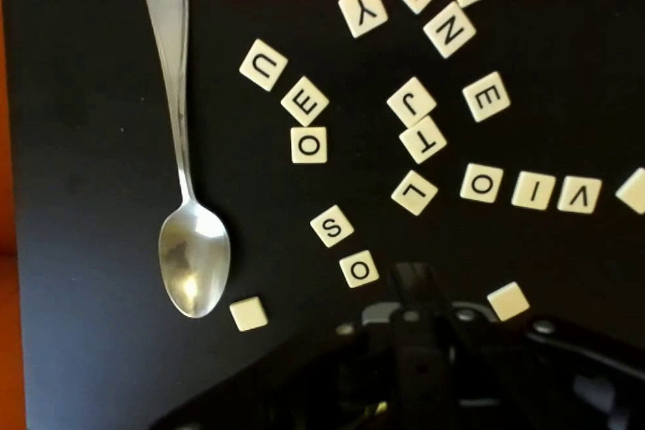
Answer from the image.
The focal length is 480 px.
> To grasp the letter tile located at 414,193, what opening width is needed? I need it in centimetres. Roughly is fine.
2 cm
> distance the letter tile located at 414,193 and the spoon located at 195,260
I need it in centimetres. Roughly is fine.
13 cm
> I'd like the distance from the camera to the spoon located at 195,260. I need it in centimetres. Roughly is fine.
27 cm
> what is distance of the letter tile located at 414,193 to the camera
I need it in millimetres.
264 mm
